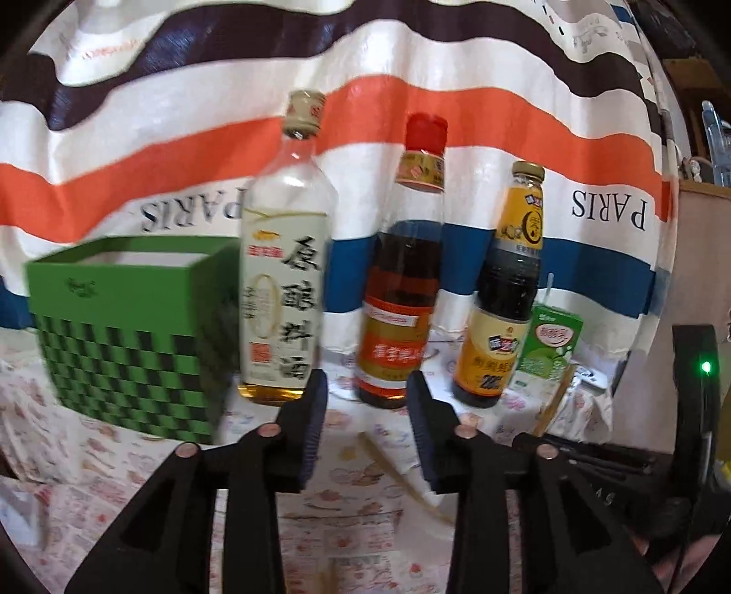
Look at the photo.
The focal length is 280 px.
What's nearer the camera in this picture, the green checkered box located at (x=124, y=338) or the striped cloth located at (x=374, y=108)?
the green checkered box
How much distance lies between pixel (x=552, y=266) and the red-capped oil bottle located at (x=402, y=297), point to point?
approximately 21.0 centimetres
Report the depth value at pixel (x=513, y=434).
approximately 25.4 centimetres
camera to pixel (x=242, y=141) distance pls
approximately 22.1 centimetres
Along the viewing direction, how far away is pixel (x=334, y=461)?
approximately 21.6 centimetres
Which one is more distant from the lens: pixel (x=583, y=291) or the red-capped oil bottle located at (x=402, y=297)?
pixel (x=583, y=291)
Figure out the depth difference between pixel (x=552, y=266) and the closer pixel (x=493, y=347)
approximately 4.2 centimetres
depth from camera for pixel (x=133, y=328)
approximately 12.5 centimetres
